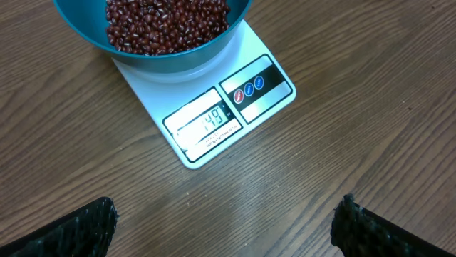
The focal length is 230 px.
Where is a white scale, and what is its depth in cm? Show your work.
Position in the image: (209, 102)
Edges: (152, 117), (261, 41)
Size in the image = sqrt((261 - 152)^2 + (117 - 41)^2) = 133 px
Real size: about 15.0 cm
Depth = focal length * real size / size in the image = 230 * 15.0 / 133 = 25.9 cm
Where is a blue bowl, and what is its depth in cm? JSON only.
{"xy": [83, 13], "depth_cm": 20.4}
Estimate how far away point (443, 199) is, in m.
0.264
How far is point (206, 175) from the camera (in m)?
0.251
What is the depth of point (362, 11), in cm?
31.5
